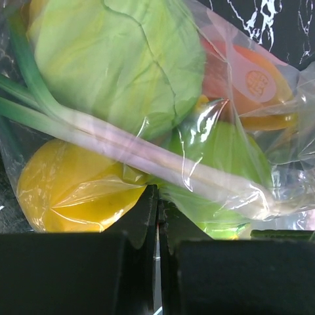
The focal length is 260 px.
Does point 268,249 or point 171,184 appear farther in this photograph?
point 171,184

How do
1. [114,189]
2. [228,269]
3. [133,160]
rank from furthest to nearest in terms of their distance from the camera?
[114,189], [133,160], [228,269]

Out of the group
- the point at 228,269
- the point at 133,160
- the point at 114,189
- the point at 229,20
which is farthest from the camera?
the point at 229,20

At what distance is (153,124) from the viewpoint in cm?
12.3

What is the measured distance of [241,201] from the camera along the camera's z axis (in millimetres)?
123

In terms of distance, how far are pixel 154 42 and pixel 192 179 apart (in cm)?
7.0

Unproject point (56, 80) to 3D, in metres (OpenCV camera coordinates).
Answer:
(-0.047, -0.035, 0.118)

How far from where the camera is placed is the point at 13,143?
16.7cm

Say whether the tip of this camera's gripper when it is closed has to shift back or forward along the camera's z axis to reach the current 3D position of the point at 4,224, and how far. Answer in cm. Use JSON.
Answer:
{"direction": "forward", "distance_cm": 3.6}

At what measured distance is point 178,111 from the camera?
127 mm

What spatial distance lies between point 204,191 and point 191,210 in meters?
0.01

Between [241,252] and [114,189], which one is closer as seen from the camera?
[241,252]

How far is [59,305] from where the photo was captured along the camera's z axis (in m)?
0.03

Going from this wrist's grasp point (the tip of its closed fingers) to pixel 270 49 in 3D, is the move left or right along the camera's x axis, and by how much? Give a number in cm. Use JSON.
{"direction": "right", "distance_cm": 13.7}

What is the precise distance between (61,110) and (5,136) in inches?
2.96

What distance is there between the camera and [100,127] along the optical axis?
11.1cm

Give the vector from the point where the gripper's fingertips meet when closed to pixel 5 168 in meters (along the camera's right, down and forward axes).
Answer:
(-0.104, -0.013, 0.026)

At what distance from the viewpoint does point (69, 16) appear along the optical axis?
11.9 cm

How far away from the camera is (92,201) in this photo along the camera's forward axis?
132 mm

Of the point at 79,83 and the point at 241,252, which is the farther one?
the point at 79,83

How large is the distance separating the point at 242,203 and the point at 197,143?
0.04 meters

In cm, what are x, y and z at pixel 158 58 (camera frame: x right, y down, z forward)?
(0.1, -4.9, 12.6)

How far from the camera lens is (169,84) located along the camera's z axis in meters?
0.13

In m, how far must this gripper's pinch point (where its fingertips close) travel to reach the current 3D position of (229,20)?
0.20

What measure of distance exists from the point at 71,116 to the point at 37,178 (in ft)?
0.16

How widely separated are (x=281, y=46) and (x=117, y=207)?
0.30 meters

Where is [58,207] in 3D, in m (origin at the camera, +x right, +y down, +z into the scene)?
(-0.051, 0.026, 0.132)
